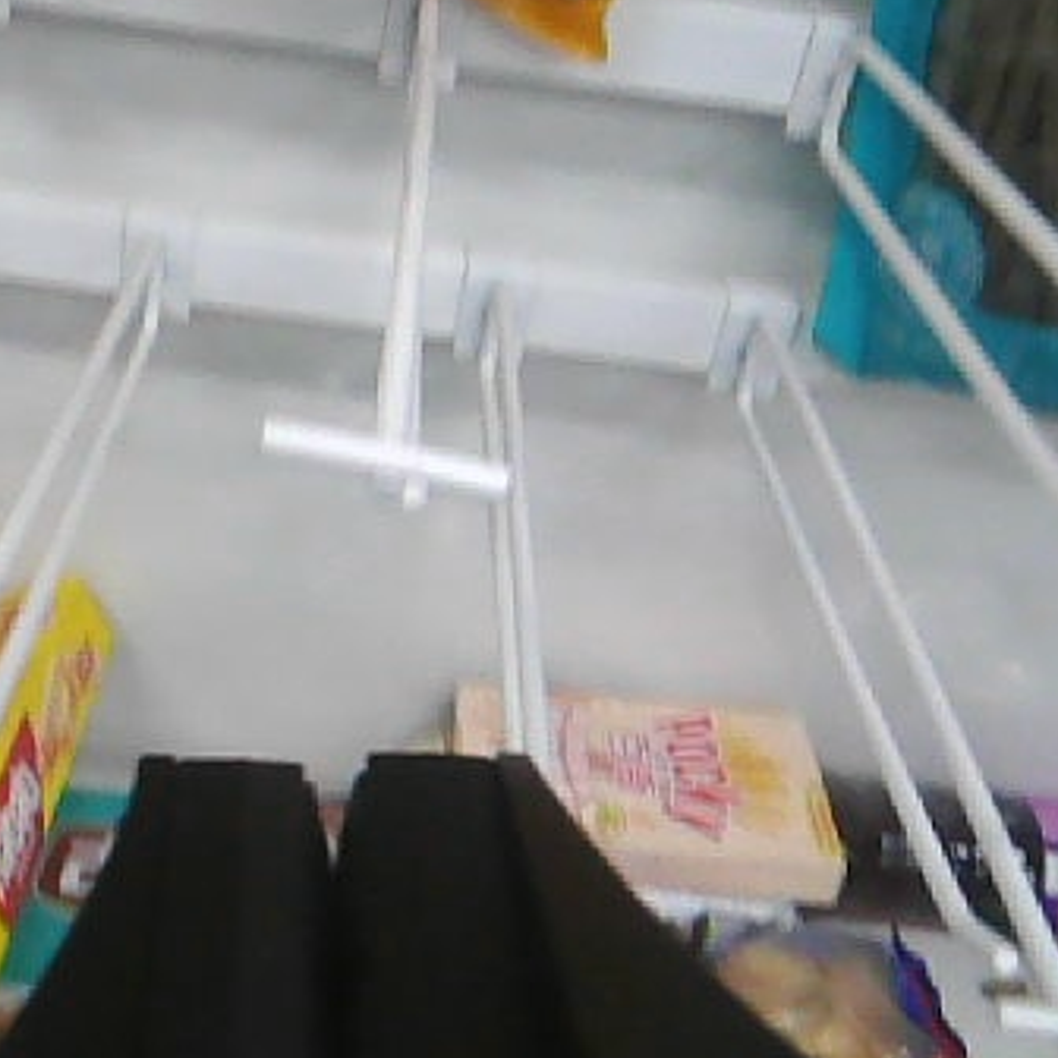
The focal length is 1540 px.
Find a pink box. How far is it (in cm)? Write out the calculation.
Location: (675, 791)
Opposite edges: (688, 893), (705, 705)
Apparent size = √((705 − 688)² + (893 − 705)²) = 189 px
Physical size ≈ 8.2 cm
Depth = focal length × physical size ÷ apparent size = 1540 × 8.2 ÷ 189 = 66.8 cm
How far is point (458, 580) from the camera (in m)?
0.651
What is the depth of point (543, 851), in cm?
9.3
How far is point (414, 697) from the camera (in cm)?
68.5
